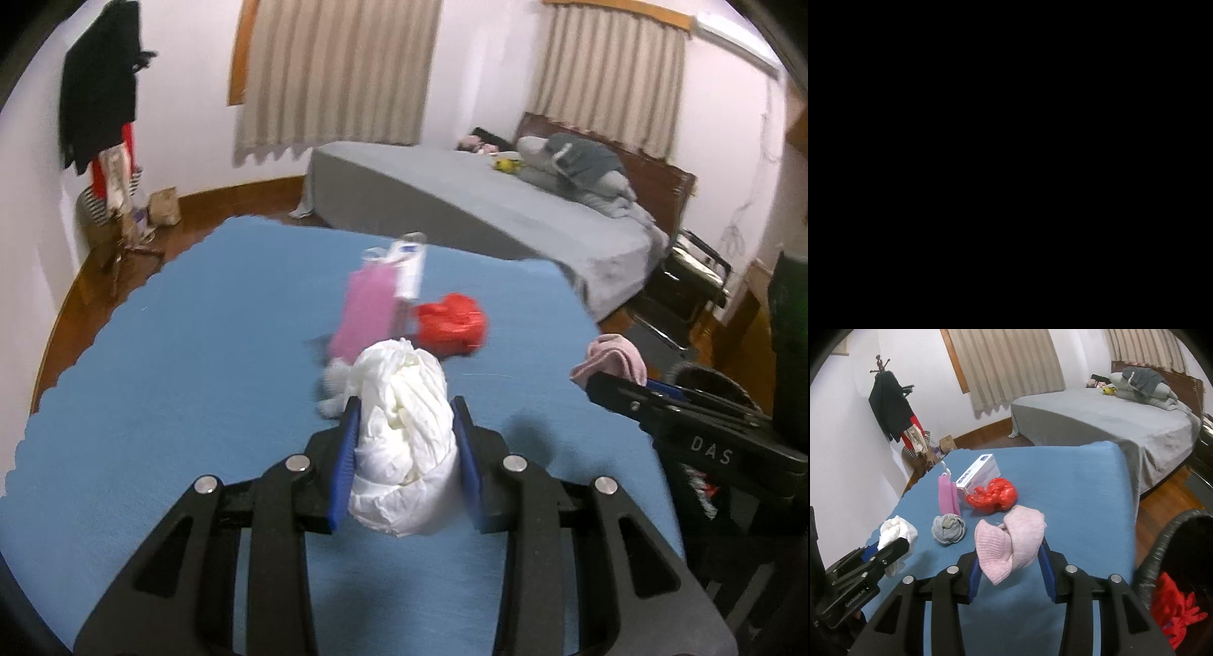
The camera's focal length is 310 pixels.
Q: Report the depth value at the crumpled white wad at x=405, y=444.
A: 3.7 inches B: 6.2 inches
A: A
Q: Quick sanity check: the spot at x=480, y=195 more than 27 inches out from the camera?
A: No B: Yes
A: B
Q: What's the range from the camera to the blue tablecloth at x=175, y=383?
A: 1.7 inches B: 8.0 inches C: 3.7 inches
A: B
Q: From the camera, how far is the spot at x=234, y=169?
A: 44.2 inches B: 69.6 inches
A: B
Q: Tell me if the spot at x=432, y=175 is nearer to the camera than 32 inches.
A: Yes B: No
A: B
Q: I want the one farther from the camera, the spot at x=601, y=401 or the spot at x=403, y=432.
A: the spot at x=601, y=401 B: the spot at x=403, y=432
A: A
